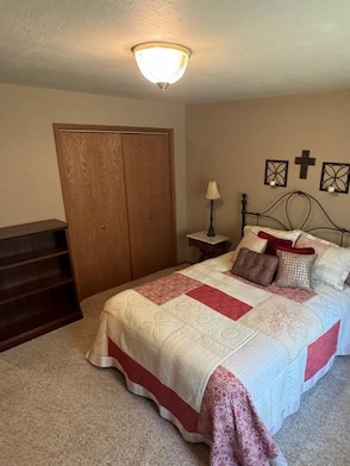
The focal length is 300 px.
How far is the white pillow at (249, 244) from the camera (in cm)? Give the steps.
Edges: (250, 231), (234, 260)
True span ≈ 33.8 cm
Apparent span = √((250 − 234)² + (260 − 231)²) = 33 px
Depth = focal length × true span ÷ apparent span = 300 × 33.8 ÷ 33 = 307.3 cm
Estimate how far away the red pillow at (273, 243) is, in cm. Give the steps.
Edges: (257, 235), (292, 246)
True span ≈ 36.7 cm
Apparent span = √((292 − 257)² + (246 − 235)²) = 37 px
Depth = focal length × true span ÷ apparent span = 300 × 36.7 ÷ 37 = 297.6 cm
